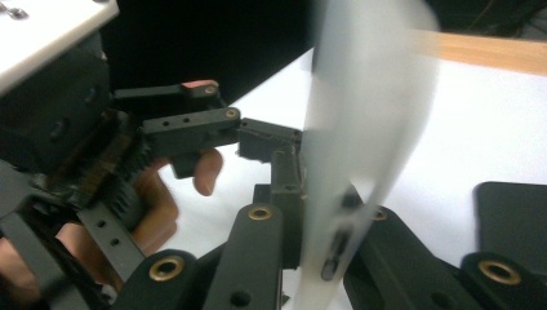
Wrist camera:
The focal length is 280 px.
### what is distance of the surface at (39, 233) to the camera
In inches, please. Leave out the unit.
4.1

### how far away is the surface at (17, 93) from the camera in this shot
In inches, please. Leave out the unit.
3.5

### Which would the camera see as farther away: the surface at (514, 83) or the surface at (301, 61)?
surface at (301, 61)

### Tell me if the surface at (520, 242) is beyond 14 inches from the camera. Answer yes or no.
No

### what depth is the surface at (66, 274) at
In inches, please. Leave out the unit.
3.6

